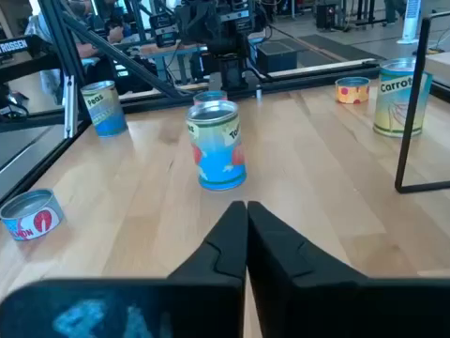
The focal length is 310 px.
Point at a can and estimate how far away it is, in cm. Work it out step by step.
Position in the image: (213, 116)
Edge pixels: (210, 101), (222, 188)
Size in the image = √((222 − 210)² + (188 − 101)²) = 88 px
Actual size ≈ 11.3 cm
Distance = focal length × actual size ÷ size in the image = 310 × 11.3 ÷ 88 = 39.8 cm
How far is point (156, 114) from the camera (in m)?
0.709
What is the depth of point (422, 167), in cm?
37.2
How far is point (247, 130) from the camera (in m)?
0.555
